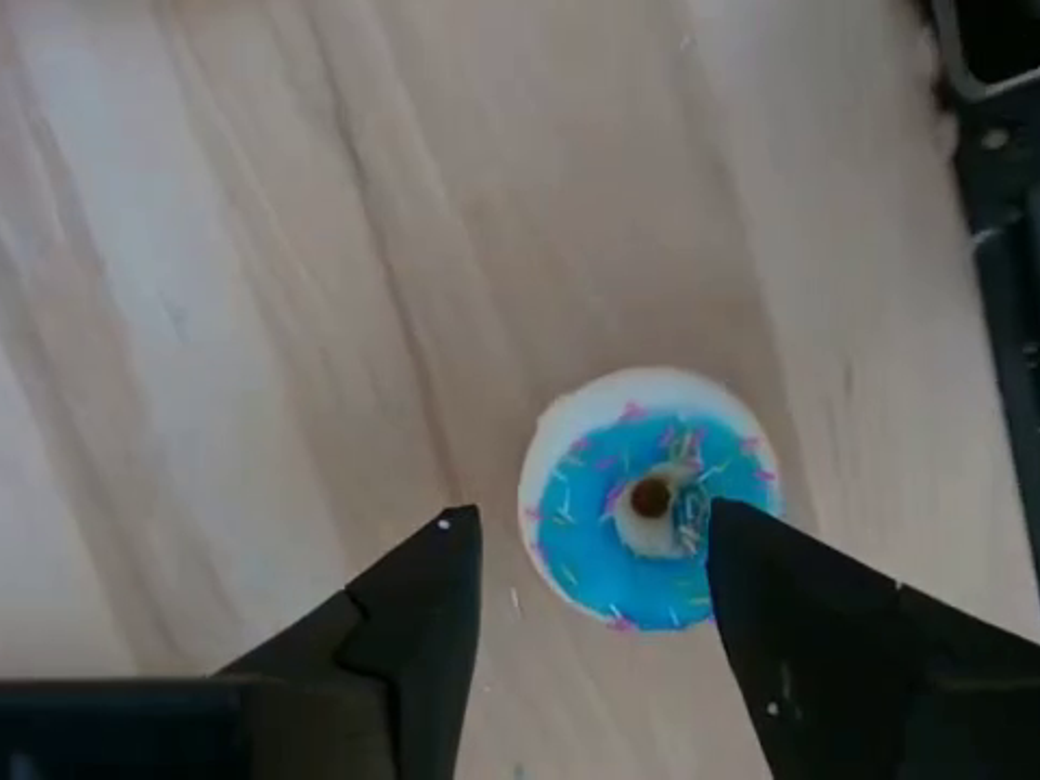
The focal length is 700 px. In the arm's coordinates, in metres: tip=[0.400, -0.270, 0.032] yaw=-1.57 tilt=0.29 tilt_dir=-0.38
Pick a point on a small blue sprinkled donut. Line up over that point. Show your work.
Small blue sprinkled donut: pixel (648, 527)
Where the gripper would land: (571, 497)
Offset right in the image ≈ 0.014 m
Offset up in the image ≈ -0.006 m
Image right, in the arm's axes = (cos(yaw), sin(yaw)) = (cos(-1.57), sin(-1.57)) = (0.001, -1.000)
Image up, in the arm's axes = (-sin(yaw), cos(yaw)) = (1.000, 0.001)
Move = offset right · image right + offset up · image up = 0.014 · (0.001, -1.000) + (-0.006) · (1.000, 0.001) = (-0.006, -0.014) m
Goal = tip + move = (0.400, -0.270) + (-0.006, -0.014) = (0.394, -0.284) m
Length of the move = √((-0.006)² + (-0.014)²) = 0.015 m
Lined up to begin with (within 0.02 m)? 0.015 < 0.02, so yes
